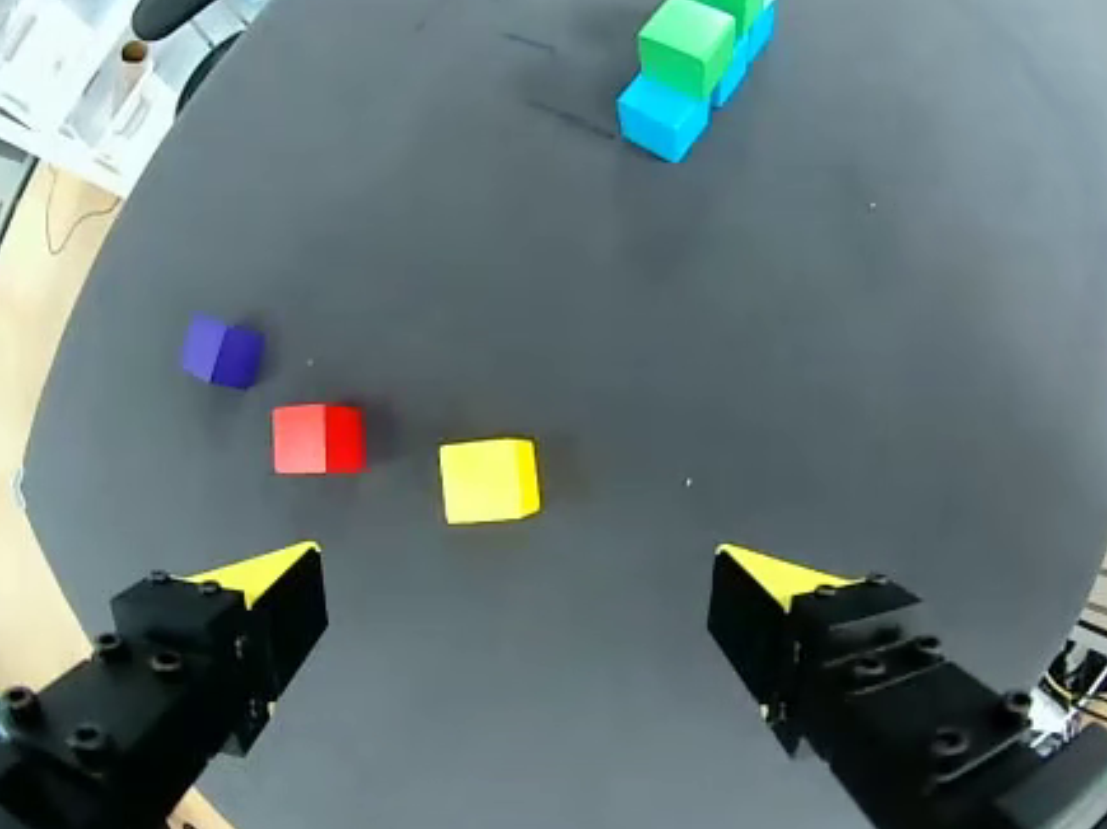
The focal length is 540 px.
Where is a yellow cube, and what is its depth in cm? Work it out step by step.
Location: (492, 479)
Endpoints: (486, 440), (492, 518)
Apparent span = √((492 - 486)² + (518 - 440)²) = 78 px
Actual span ≈ 2.9 cm
Depth = focal length · actual span / apparent span = 540 · 2.9 / 78 = 20.1 cm
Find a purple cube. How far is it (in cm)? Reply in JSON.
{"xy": [220, 352], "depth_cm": 24.3}
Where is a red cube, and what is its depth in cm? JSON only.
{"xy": [316, 436], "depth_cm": 21.7}
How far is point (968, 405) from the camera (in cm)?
17.0
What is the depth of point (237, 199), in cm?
29.7
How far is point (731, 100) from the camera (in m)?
0.222
